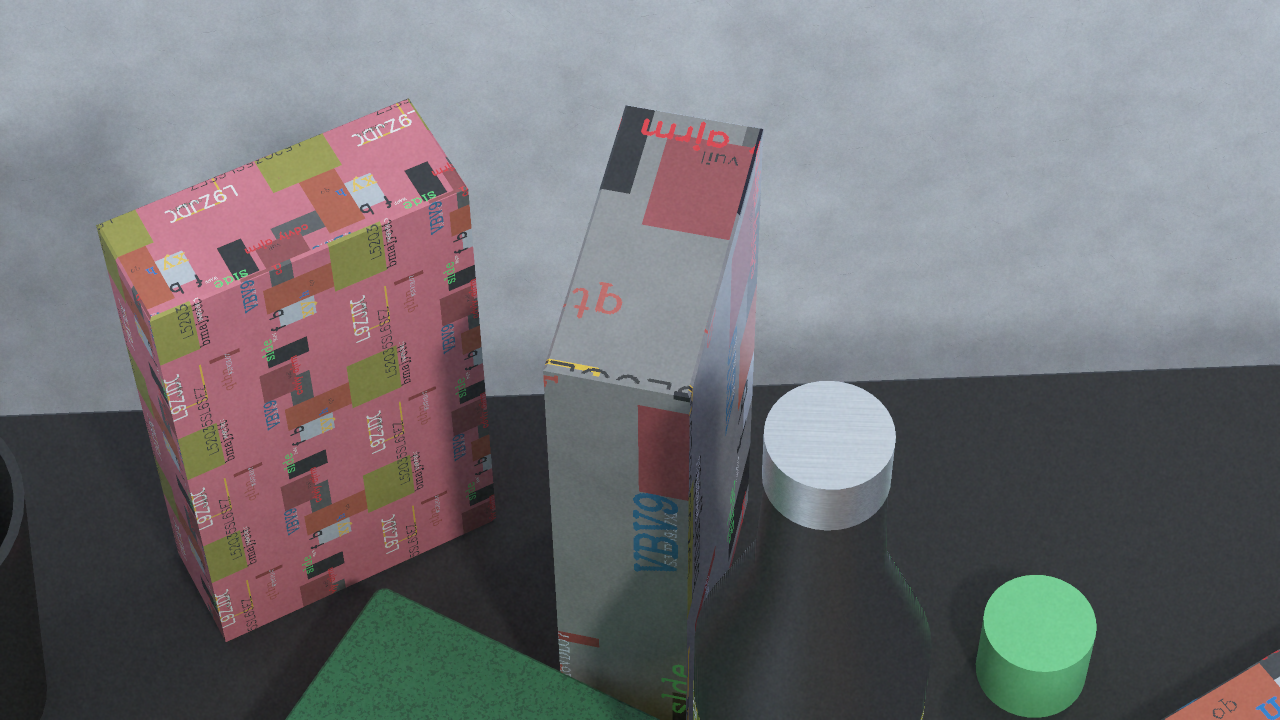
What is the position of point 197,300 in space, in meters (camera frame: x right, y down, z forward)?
(-0.116, -0.016, 0.775)

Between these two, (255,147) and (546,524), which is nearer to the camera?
(546,524)

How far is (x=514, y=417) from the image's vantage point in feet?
3.133

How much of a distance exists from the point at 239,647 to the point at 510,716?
0.103 m

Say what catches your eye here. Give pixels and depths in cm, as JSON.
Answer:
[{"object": "box", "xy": [654, 404], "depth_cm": 74.2}]

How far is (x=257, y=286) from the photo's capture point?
78.3cm

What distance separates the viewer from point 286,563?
2.919 ft

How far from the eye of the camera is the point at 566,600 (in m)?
0.830

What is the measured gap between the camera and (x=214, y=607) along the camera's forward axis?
896 mm

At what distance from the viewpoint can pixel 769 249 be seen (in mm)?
1423

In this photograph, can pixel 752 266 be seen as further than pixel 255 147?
No

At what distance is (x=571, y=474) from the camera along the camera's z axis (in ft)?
2.549

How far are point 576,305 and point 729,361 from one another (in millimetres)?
72

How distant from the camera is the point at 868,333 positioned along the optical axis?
1483mm

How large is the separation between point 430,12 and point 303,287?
50.1cm

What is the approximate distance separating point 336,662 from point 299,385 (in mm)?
88

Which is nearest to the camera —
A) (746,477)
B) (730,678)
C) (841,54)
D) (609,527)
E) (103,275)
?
(730,678)

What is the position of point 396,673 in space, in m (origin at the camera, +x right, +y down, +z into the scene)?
(-0.071, 0.091, 0.858)
